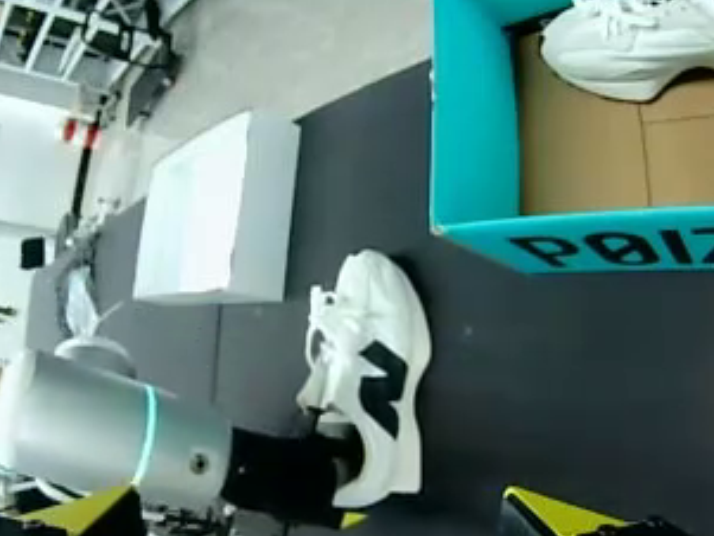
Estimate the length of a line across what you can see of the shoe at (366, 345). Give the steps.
True size ≈ 28.1 cm
Opposite edges: (352, 505), (375, 252)
Size in the image = sqrt((375 - 352)^2 + (505 - 252)^2) = 254 px
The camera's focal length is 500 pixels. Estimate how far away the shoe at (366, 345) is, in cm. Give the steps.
Distance = focal length * true size / size in the image = 500 * 28.1 / 254 = 55.3 cm
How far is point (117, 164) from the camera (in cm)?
397.6
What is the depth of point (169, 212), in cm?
99.4
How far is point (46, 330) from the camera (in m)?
2.09
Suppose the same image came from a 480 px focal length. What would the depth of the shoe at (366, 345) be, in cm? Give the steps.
Distance = focal length * true size / size in the image = 480 * 28.1 / 254 = 53.1 cm
